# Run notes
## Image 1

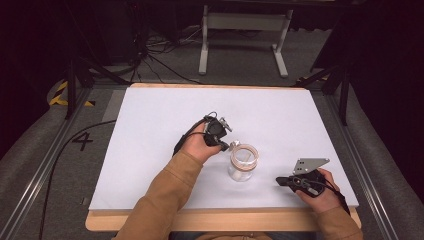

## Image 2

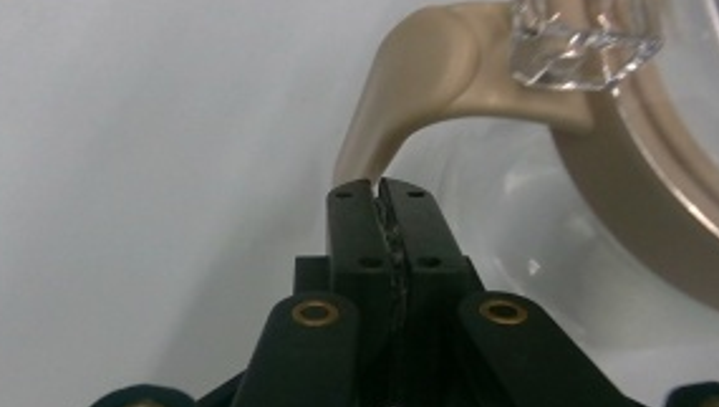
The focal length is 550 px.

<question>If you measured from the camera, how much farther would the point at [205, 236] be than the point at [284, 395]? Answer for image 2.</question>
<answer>9.6 centimetres behind.</answer>
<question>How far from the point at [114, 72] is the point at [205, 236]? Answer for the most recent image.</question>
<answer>Around 6.1 centimetres.</answer>
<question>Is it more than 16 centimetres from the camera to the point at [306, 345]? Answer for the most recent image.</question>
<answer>Nope.</answer>
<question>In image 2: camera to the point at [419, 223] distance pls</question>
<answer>9.8 centimetres, roughly.</answer>
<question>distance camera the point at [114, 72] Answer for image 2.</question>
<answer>It's about 16.9 centimetres away.</answer>
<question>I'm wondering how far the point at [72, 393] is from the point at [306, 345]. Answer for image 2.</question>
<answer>Best guess: 10.3 centimetres.</answer>
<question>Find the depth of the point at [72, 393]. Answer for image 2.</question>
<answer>13.9 centimetres from the camera.</answer>
